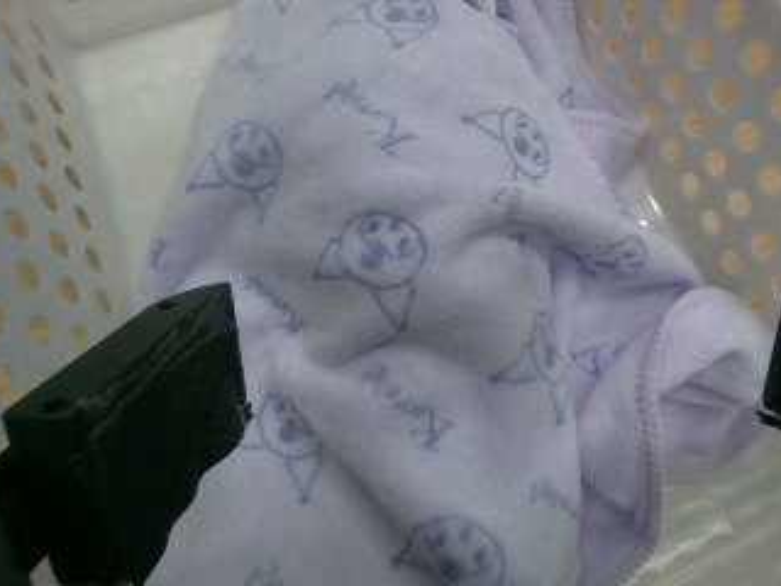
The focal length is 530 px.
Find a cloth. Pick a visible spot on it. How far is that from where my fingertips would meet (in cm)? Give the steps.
Where the fingertips would meet: at (496, 302), depth ~ 11.2 cm
Cloth: at (503, 369), depth ~ 12.4 cm
Forward = object depth - fingertip depth = 12.4 - 11.2 = 1.2 cm
Right of the fingertips ~ 0.3 cm
Down from the fingertips ~ 1.6 cm
Total distance = sqrt(forward**2 + right**2 + down**2) = sqrt(1.2**2 + 0.3**2 + 1.6**2) = 2.0 cm
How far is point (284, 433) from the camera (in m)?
0.130
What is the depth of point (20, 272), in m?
0.130
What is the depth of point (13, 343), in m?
0.119
